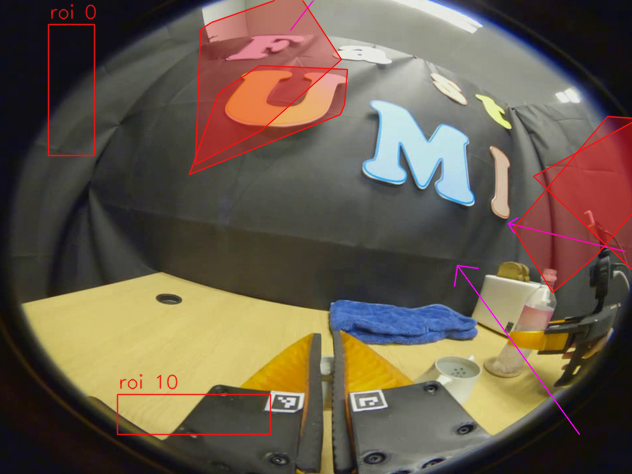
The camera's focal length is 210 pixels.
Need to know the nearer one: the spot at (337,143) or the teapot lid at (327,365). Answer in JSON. {"answer": "teapot lid at (327,365)"}
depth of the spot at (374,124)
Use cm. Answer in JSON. {"answer_cm": 51.3}
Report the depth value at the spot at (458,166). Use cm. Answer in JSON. {"answer_cm": 51.8}
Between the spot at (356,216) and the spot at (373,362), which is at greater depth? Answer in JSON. {"answer": "spot at (356,216)"}
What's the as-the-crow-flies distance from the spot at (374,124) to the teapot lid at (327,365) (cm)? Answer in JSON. {"answer_cm": 63.7}
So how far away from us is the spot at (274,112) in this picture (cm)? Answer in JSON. {"answer_cm": 47.0}
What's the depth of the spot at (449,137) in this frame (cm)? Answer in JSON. {"answer_cm": 52.3}
